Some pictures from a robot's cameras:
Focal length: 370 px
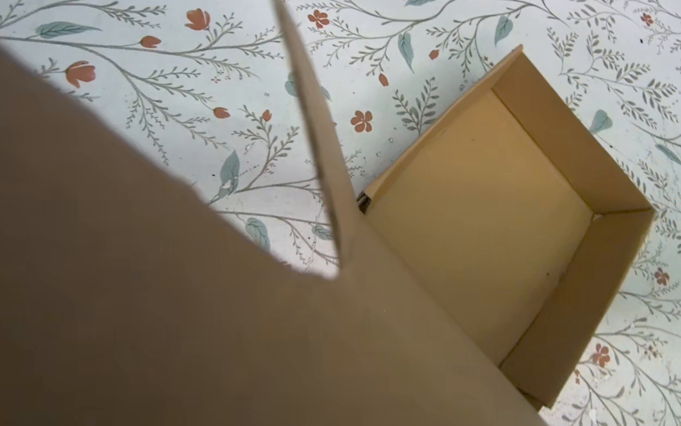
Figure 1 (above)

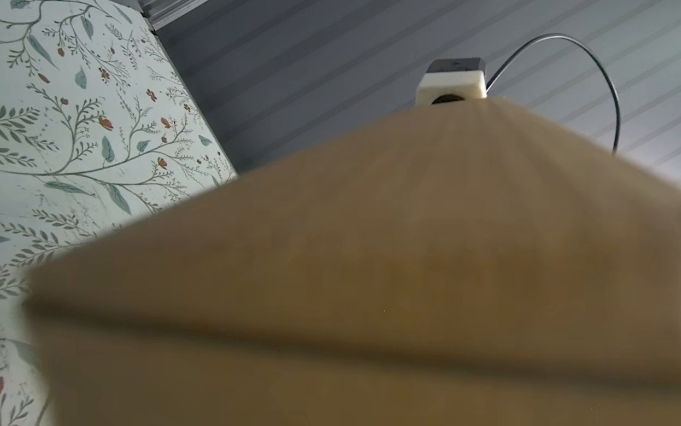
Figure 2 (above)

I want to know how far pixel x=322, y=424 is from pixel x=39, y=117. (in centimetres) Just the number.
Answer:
43.1
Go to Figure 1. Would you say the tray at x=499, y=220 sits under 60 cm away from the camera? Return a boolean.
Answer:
True
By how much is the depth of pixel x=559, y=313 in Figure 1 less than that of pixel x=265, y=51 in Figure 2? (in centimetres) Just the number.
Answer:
45.8
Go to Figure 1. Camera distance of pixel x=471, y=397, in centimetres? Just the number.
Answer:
16.7
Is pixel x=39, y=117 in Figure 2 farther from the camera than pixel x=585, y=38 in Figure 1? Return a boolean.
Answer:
True
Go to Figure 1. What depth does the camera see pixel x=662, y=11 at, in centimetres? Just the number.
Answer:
31.8
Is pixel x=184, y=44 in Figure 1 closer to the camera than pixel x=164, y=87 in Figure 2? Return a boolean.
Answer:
True
